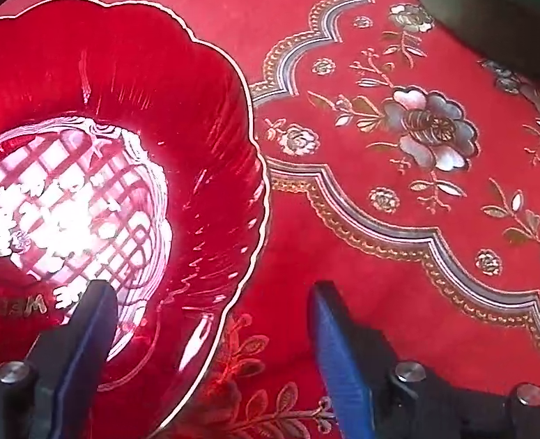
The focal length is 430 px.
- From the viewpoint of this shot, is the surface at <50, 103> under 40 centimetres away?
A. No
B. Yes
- B.
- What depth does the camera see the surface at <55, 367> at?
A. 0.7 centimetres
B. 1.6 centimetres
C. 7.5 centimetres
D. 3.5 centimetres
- C.
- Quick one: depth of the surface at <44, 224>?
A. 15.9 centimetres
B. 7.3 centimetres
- A.
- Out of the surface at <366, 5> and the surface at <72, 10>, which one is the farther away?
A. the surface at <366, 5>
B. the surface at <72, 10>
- A.
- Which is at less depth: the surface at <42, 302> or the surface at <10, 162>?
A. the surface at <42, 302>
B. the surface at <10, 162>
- A.
